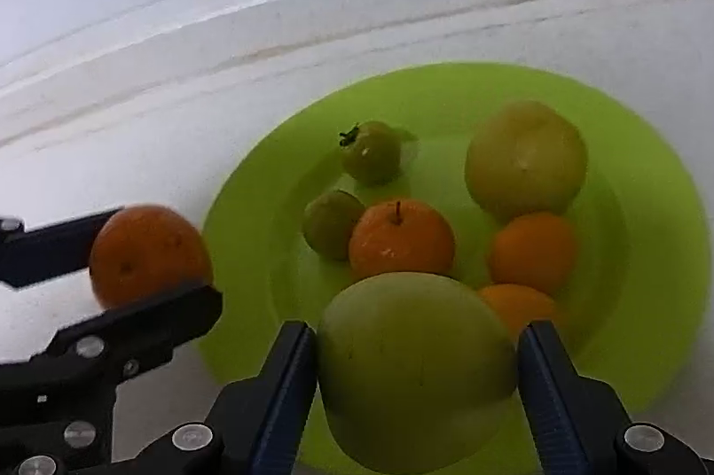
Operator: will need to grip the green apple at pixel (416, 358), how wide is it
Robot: 0.039 m or so.
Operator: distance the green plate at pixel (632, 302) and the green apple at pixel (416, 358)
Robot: Best guess: 0.123 m.
